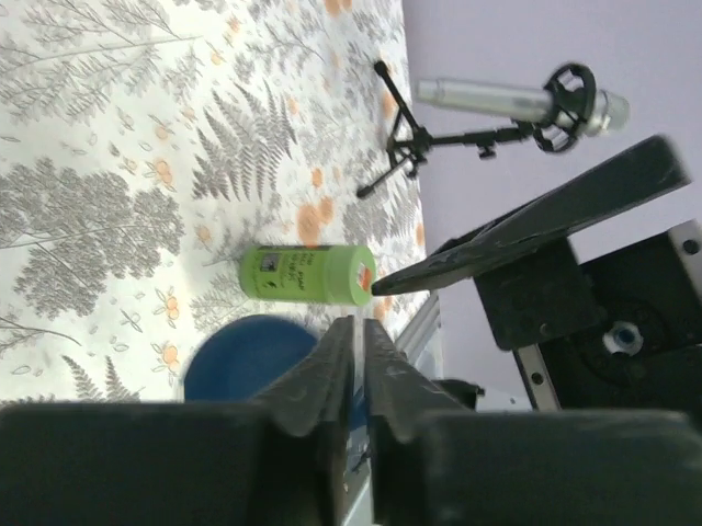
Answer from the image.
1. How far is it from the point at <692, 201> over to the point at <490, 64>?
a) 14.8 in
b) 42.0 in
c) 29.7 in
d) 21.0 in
a) 14.8 in
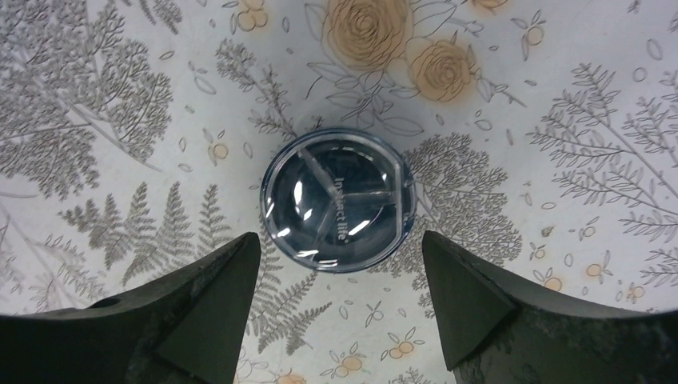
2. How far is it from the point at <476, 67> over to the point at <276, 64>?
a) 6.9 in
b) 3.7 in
b) 3.7 in
